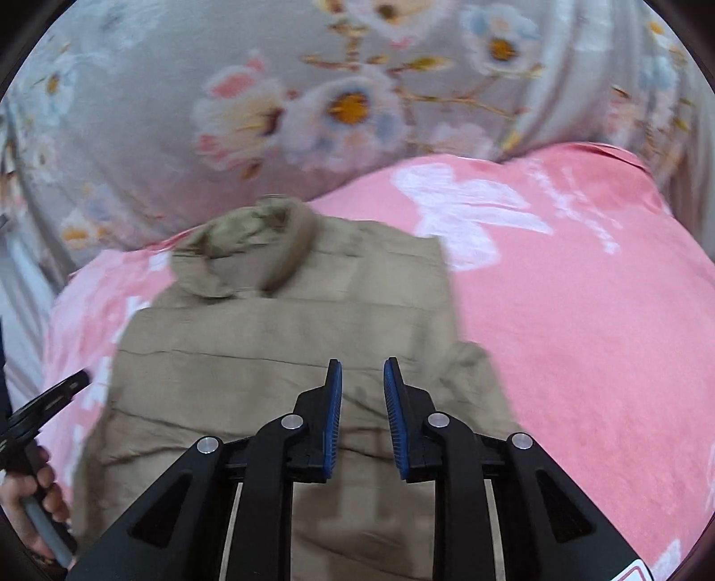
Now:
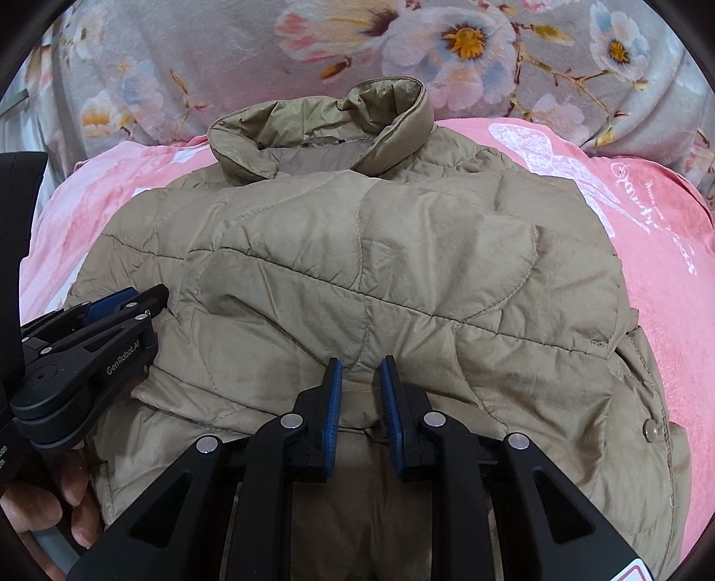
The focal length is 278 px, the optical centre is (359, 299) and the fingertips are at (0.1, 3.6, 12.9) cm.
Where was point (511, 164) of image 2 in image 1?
[384, 235]
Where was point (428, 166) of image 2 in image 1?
[319, 256]
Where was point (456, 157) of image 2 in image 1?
[338, 244]
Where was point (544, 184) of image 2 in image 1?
[399, 254]
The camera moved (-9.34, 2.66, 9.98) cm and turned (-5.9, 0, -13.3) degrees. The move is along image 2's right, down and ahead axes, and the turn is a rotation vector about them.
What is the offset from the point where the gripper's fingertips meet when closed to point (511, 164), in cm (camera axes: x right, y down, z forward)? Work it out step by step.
In image 1: (384, 235)
Lens distortion: too large to triangulate
Depth by eye ≈ 20.1 cm
Right of the camera ≈ 13.7 cm
Down from the camera ≈ -12.1 cm
Offset = (right, down, depth) − fingertips = (13.7, -12.1, 20.1) − (0.1, 3.6, 12.9) = (13.6, -15.7, 7.2) cm
Would the fingertips close on that exact spot? no
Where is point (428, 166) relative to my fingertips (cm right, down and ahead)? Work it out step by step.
In image 1: (319, 256)
Lens distortion: too large to triangulate
Depth by eye ≈ 21.8 cm
Right of the camera ≈ 6.1 cm
Down from the camera ≈ -11.7 cm
Offset = (right, down, depth) − fingertips = (6.1, -11.7, 21.8) − (0.1, 3.6, 12.9) = (6.0, -15.3, 8.9) cm
Would the fingertips close on that exact spot? no
